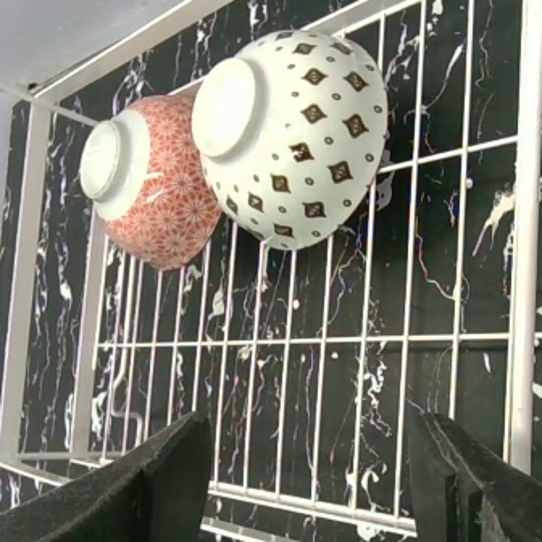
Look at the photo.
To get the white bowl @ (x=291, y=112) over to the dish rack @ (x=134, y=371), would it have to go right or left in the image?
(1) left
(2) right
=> (1)
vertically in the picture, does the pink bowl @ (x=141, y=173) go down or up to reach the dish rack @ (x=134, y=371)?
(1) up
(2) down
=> (2)
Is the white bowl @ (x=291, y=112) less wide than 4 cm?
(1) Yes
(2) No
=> (2)
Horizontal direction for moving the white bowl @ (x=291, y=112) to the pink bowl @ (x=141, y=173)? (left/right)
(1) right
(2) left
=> (2)
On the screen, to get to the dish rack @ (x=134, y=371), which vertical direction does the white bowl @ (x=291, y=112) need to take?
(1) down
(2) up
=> (1)
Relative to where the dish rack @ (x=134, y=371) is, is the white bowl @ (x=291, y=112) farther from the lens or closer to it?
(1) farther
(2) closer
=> (2)
